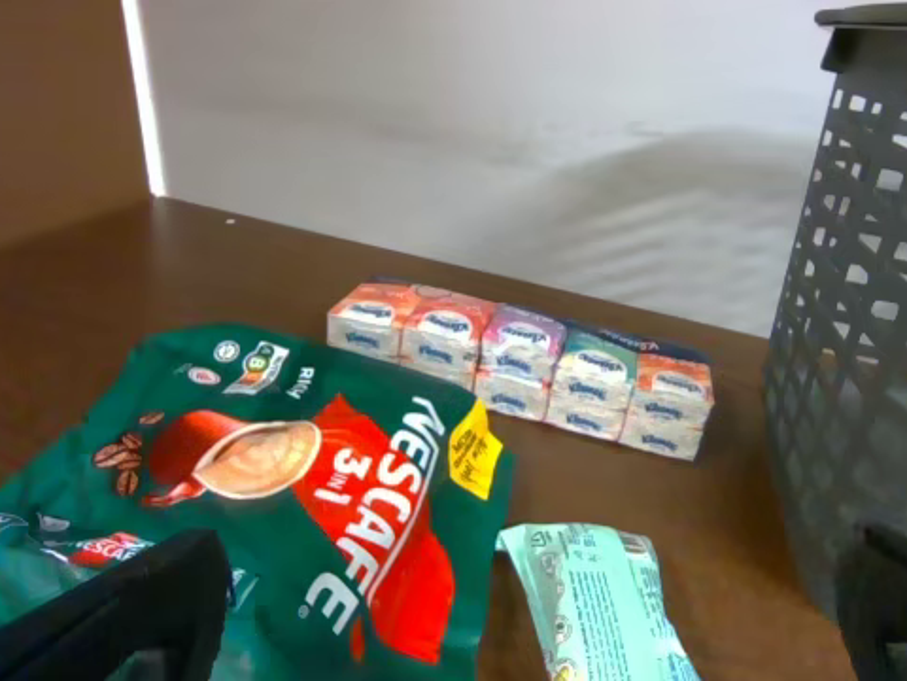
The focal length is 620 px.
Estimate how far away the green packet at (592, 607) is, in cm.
28.2
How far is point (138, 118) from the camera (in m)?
0.65
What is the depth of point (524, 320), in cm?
43.2
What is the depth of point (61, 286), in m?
0.49
